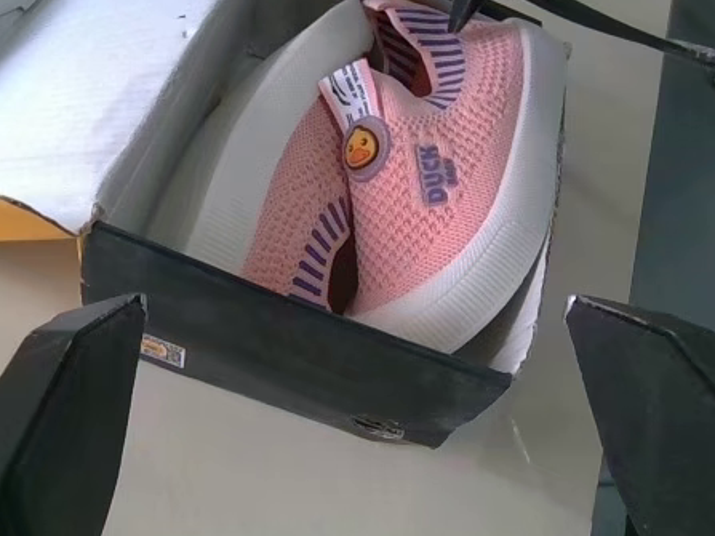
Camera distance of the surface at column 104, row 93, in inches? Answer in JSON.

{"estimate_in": 8.0}

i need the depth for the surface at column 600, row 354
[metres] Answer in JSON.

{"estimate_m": 0.096}

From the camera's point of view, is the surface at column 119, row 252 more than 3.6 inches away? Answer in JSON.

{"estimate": true}

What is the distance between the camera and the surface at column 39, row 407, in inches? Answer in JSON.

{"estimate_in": 2.5}

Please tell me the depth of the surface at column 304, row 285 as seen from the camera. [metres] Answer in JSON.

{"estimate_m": 0.216}

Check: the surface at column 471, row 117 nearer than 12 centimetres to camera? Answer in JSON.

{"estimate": false}

